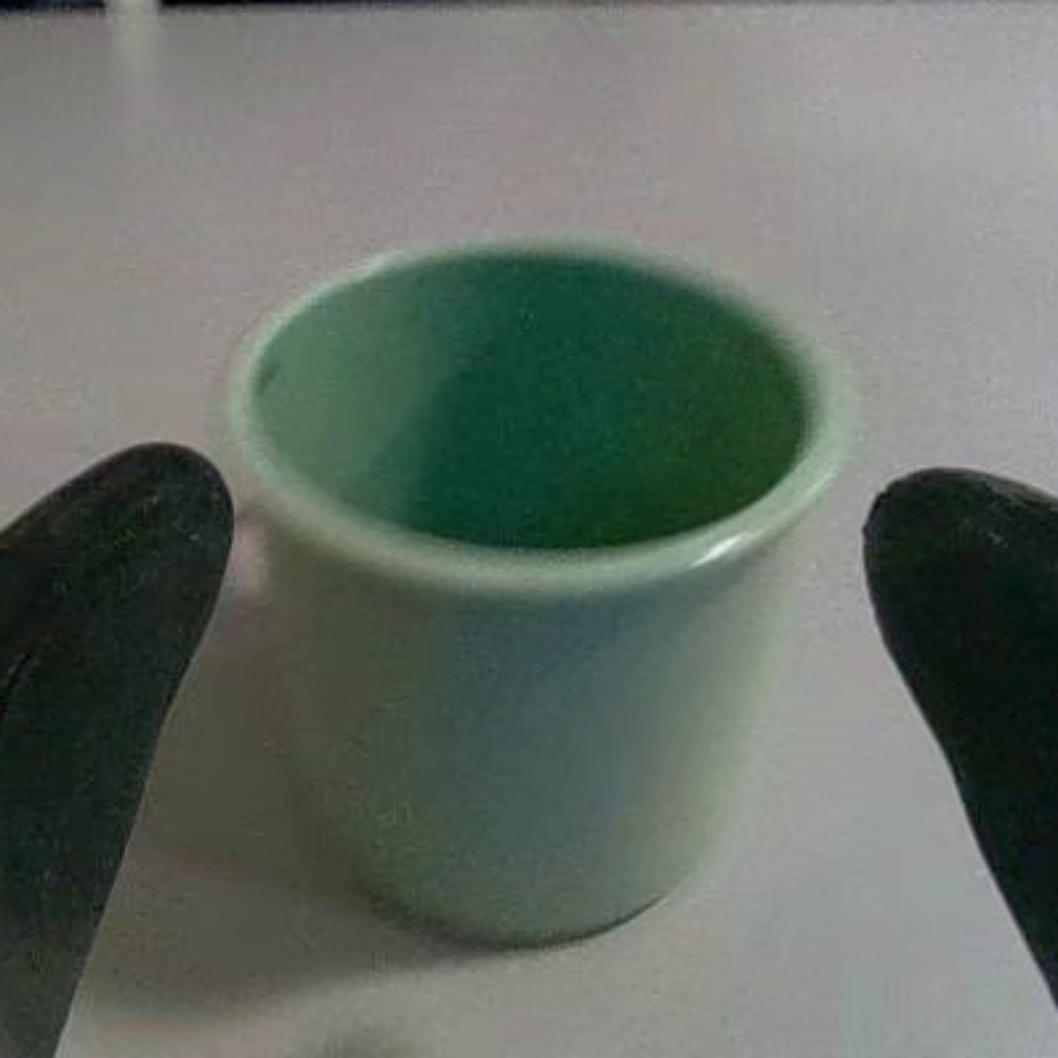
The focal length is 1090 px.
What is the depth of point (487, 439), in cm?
20.3
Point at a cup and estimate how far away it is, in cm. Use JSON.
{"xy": [519, 583], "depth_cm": 12.0}
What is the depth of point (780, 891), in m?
0.175
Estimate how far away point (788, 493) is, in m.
0.134
